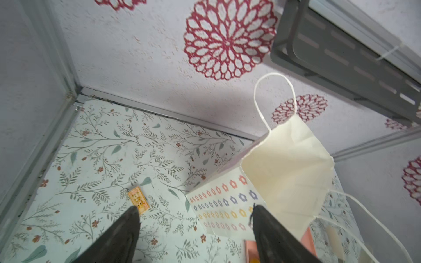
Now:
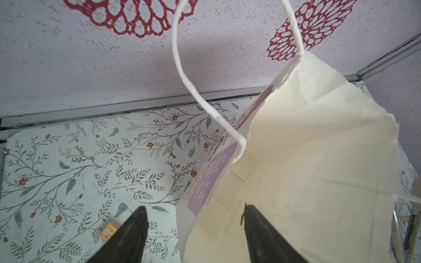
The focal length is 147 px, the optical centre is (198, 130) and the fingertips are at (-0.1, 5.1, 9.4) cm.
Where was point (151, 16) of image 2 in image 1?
[218, 70]
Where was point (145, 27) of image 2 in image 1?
[212, 74]
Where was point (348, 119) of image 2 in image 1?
[314, 157]
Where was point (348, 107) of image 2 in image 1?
[313, 150]
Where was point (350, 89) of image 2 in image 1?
[315, 139]
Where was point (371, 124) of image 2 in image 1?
[323, 162]
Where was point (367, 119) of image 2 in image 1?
[321, 158]
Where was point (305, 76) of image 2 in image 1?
[295, 127]
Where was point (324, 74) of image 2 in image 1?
[304, 129]
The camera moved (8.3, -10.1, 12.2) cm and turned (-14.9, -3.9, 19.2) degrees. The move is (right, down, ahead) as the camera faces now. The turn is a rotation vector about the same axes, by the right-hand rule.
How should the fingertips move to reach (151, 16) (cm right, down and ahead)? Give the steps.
Match in image 1: (218, 70)
Lens distortion: small
Corrected for the turn = (218, 70) rotated by (14.9, 3.9, -19.2) degrees = (201, 13)
Shift in x = 201 − 151 = 50 px
Pixels from centre = 201 − 198 = 3 px
Depth = (focal length × move right − pixels from centre × move ahead) ÷ shift = (147 × 8.3 − 3 × 12.2) ÷ 50 = (1220.1 − 36.6) ÷ 50 = 1183.5 ÷ 50 = 23.7 cm
Right of the camera ≈ -7.5 cm
Down from the camera ≈ -17.3 cm
Offset = (right, down, depth) − fingertips = (-7.5, -17.3, 23.7) − (-0.1, 5.1, 9.4) = (-7.4, -22.4, 14.3) cm
Between the fingers? no
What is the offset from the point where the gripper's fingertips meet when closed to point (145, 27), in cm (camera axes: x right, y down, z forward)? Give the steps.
Match in image 1: (212, 74)
Lens distortion: small
Corrected for the turn = (212, 74) rotated by (14.9, 3.9, -19.2) degrees = (196, 21)
Shift in x = 196 − 145 = 51 px
Pixels from centre = 196 − 198 = -2 px
Depth = (focal length × move right − pixels from centre × move ahead) ÷ shift = (147 × 8.3 − (-2) × 12.2) ÷ 51 = (1220.1 − (-24.4)) ÷ 51 = 1244.5 ÷ 51 = 24.4 cm
Right of the camera ≈ -8.6 cm
Down from the camera ≈ -16.0 cm
Offset = (right, down, depth) − fingertips = (-8.6, -16.0, 24.4) − (-0.1, 5.1, 9.4) = (-8.5, -21.1, 15.0) cm
Between the fingers? no
